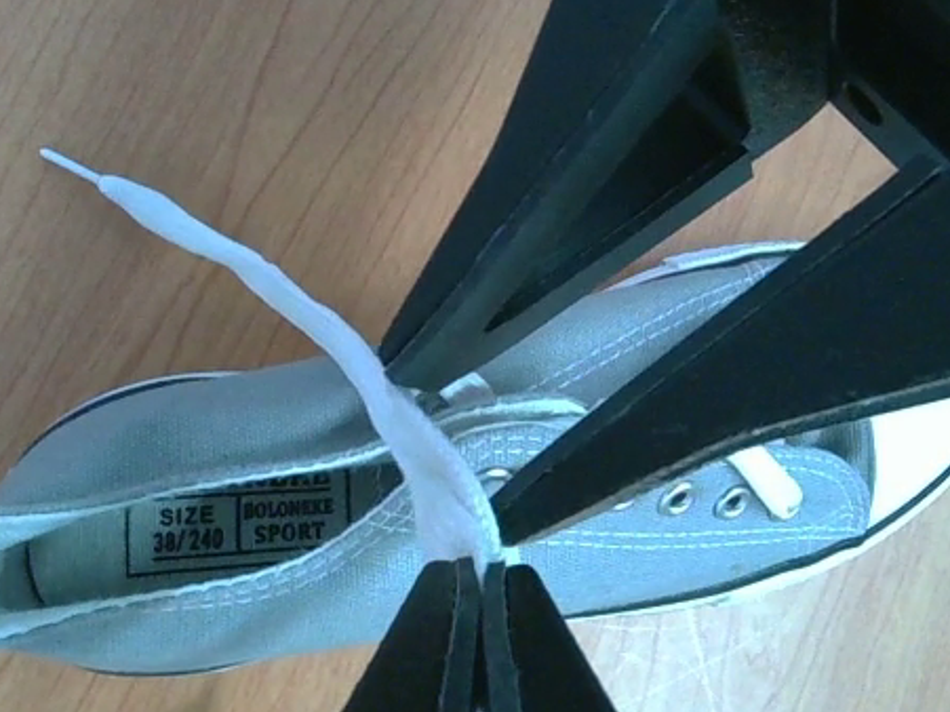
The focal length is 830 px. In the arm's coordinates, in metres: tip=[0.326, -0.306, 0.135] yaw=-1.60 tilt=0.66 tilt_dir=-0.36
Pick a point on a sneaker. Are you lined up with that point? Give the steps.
Sneaker: at (203, 521)
Where the gripper would land if lowered vertically: (480, 613)
Offset right in the picture ≈ -0.039 m
Offset up in the picture ≈ 0.005 m
Picture right, in the arm's axes = (cos(yaw), sin(yaw)) = (cos(-1.60), sin(-1.60)) = (-0.029, -1.000)
Picture up, in the arm's axes = (-sin(yaw), cos(yaw)) = (1.000, -0.029)
Move = offset right · picture right + offset up · picture up = -0.039 · (-0.029, -1.000) + 0.005 · (1.000, -0.029) = (0.006, 0.039) m
New position = tip + move = (0.326, -0.306) + (0.006, 0.039) = (0.332, -0.267) m
Length of the move = √(0.006² + 0.039²) = 0.039 m
Lined up (within 0.02 m)? 0.039 ≥ 0.02, so no
